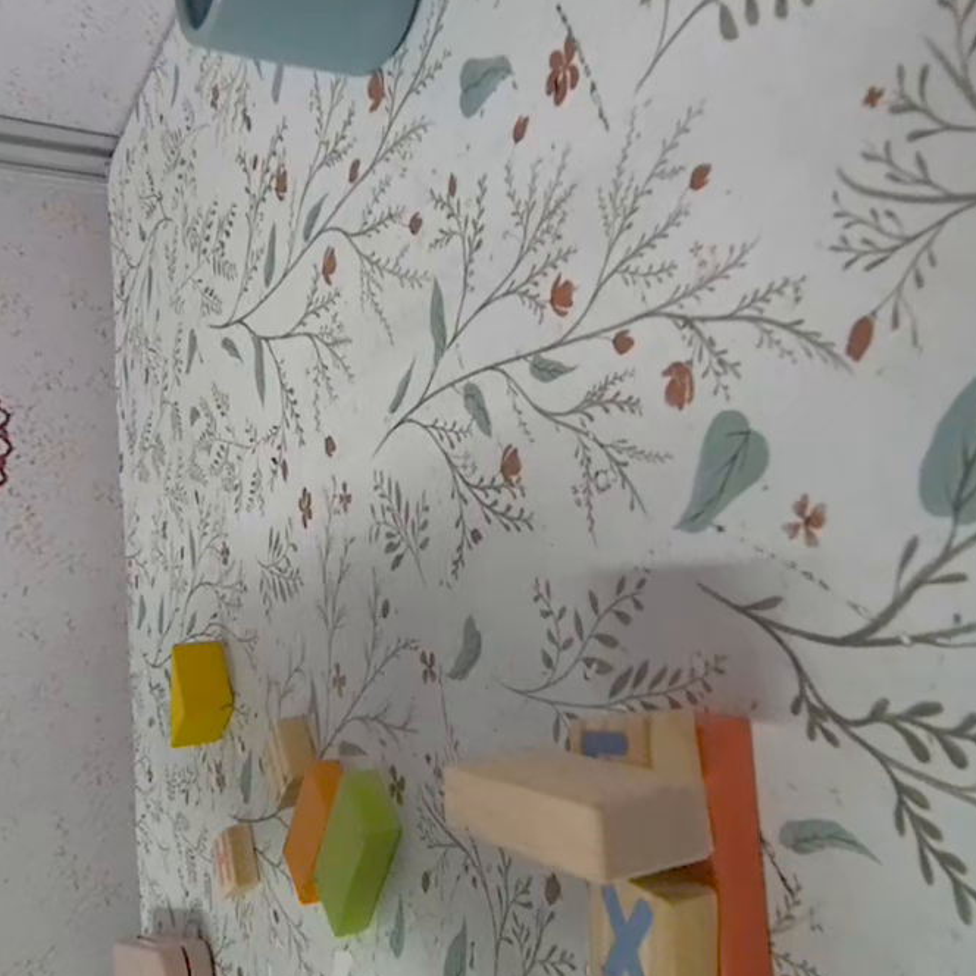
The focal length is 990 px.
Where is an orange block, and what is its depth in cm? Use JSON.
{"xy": [322, 772], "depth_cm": 42.9}
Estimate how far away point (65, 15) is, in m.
0.71
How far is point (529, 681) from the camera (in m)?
0.31
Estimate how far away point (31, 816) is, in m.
0.82
